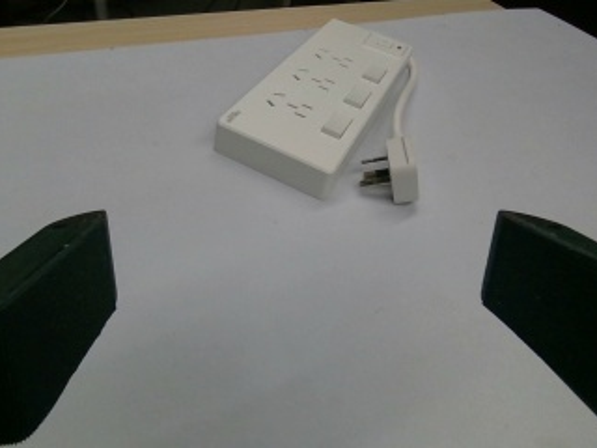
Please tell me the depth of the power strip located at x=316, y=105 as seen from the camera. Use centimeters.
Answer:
29.7 cm
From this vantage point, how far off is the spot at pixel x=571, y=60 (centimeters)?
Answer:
49.0 cm
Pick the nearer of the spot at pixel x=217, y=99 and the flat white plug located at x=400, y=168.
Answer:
The flat white plug located at x=400, y=168
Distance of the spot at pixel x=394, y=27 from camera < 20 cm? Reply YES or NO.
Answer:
NO
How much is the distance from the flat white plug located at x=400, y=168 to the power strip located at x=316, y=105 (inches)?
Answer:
3.3 in
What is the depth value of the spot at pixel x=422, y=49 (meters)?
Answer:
0.433 m
